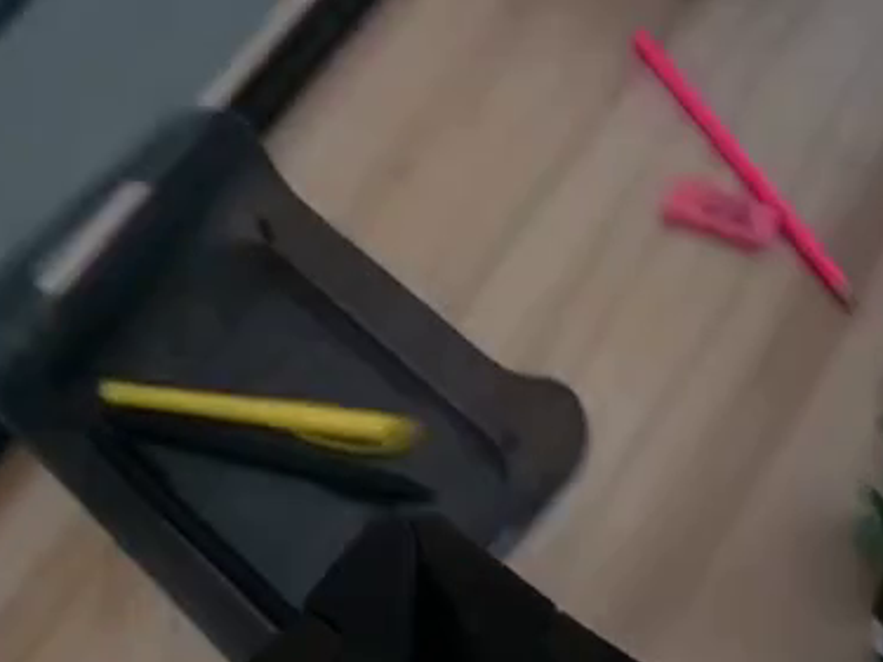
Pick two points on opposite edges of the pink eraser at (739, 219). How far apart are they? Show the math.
Physical size ≈ 5.1 cm
Endpoints: (669, 195), (778, 233)
Size in pixels = √((778 - 669)² + (233 - 195)²) = 115 px
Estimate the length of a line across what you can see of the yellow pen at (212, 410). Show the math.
Physical size ≈ 13.7 cm
Endpoints: (100, 395), (415, 439)
Size in pixels = √((415 - 100)² + (439 - 395)²) = 318 px
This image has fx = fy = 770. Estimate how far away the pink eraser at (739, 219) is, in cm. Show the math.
Depth = focal length × physical size / size in pixels = 770 × 5.1 / 115 = 34.1 cm
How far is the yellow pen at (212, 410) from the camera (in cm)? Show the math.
Depth = focal length × physical size / size in pixels = 770 × 13.7 / 318 = 33.2 cm
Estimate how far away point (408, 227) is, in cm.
35.7
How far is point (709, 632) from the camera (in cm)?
30.4
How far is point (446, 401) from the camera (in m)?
0.33
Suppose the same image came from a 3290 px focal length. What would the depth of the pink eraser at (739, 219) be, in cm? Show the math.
Depth = focal length × physical size / size in pixels = 3290 × 5.1 / 115 = 145.9 cm
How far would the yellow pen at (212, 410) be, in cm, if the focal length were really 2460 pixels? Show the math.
Depth = focal length × physical size / size in pixels = 2460 × 13.7 / 318 = 106.0 cm
